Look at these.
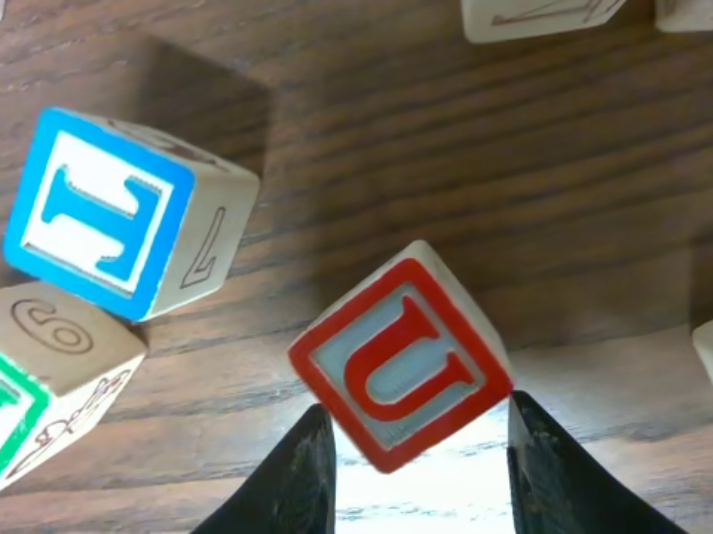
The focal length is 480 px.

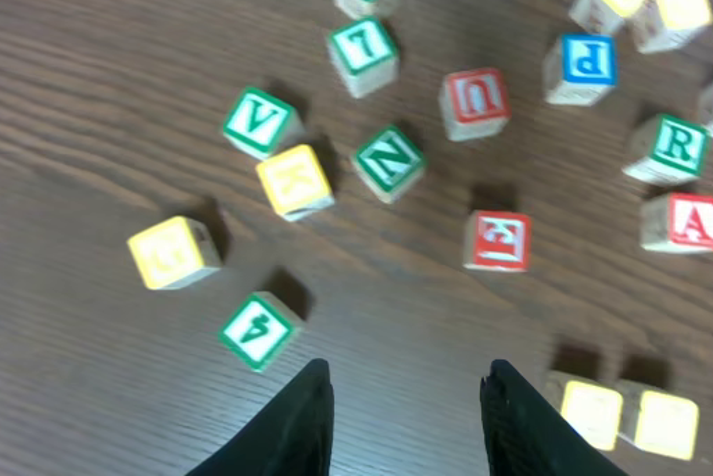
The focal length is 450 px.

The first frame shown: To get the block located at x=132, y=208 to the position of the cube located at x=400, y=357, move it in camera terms 5 centimeters to the right, 3 centimeters down and 0 centimeters back.
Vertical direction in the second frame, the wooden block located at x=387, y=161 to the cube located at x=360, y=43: up.
